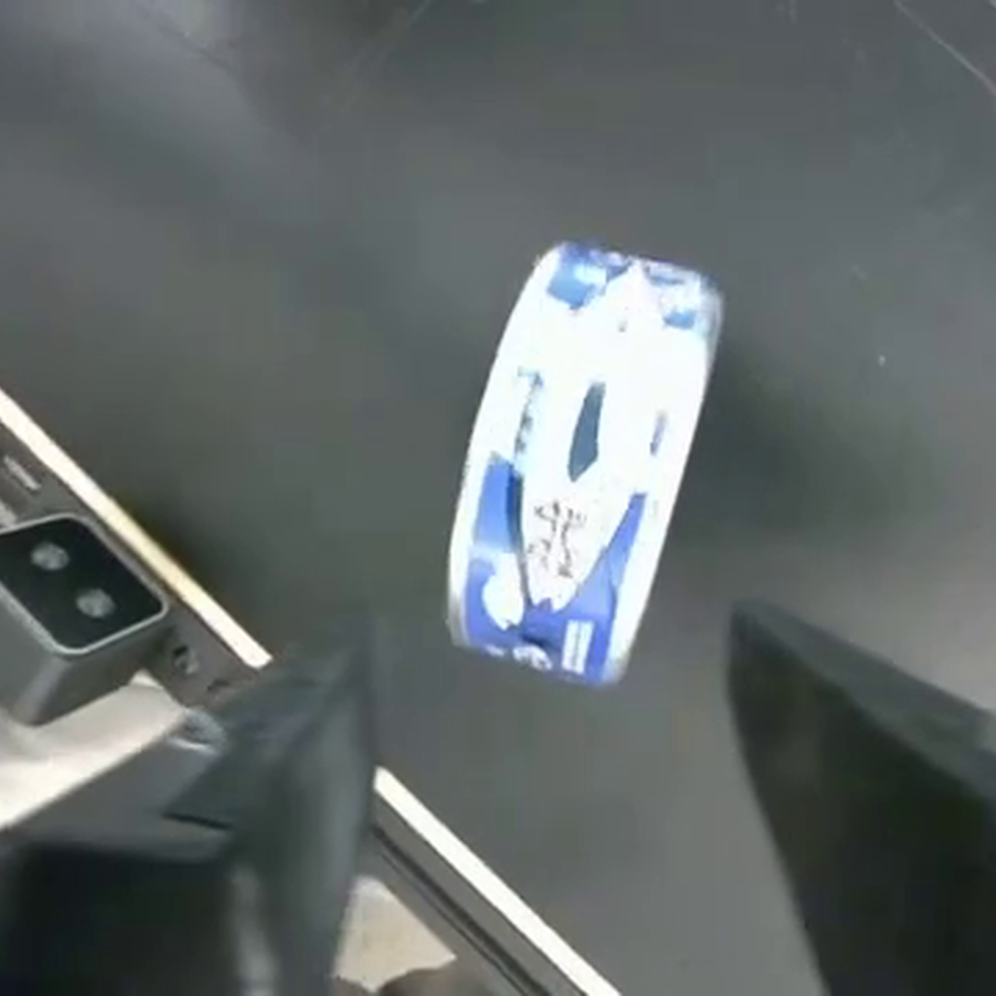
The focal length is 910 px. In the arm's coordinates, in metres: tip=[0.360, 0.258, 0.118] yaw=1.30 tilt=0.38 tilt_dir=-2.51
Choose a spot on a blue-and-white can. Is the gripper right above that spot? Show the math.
Blue-and-white can: pixel (585, 457)
Where the gripper would land: (629, 582)
Gap right in the image ~ -0.007 m
Gap up in the image ~ 0.020 m
Image right, in the arm's axes = (cos(yaw), sin(yaw)) = (cos(1.30), sin(1.30)) = (0.267, 0.964)
Image up, in the arm's axes = (-sin(yaw), cos(yaw)) = (-0.964, 0.267)
Move = gap right * image right + gap up * image up = -0.007 * (0.267, 0.964) + 0.020 * (-0.964, 0.267) = (-0.021, -0.001) m
New position = tip + move = (0.360, 0.258) + (-0.021, -0.001) = (0.339, 0.257) m
Distance to move = sqrt((-0.021)**2 + (-0.001)**2) = 0.021 m
Lined up (within 0.02 m)? 0.021 >= 0.02, so no
